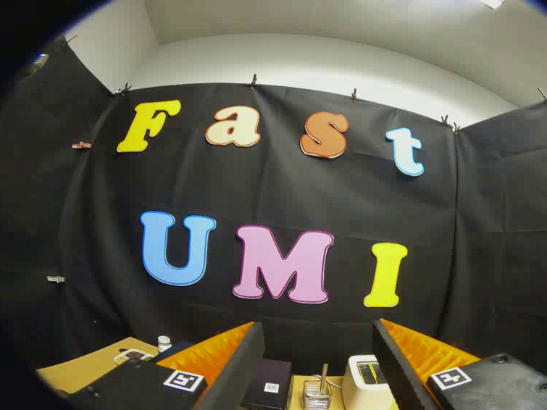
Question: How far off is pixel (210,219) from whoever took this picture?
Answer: about 922 mm

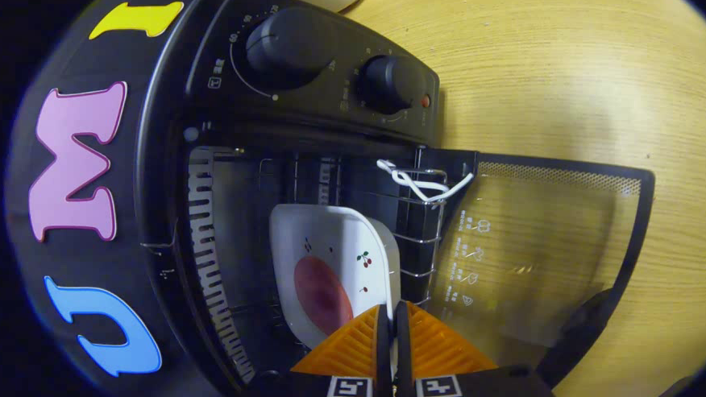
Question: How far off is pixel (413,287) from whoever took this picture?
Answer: about 176 mm

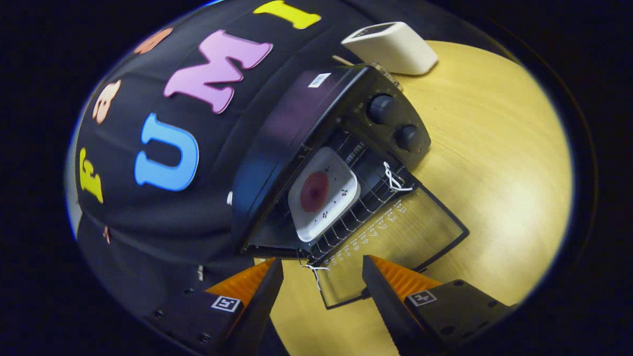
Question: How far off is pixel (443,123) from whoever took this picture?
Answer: about 237 mm

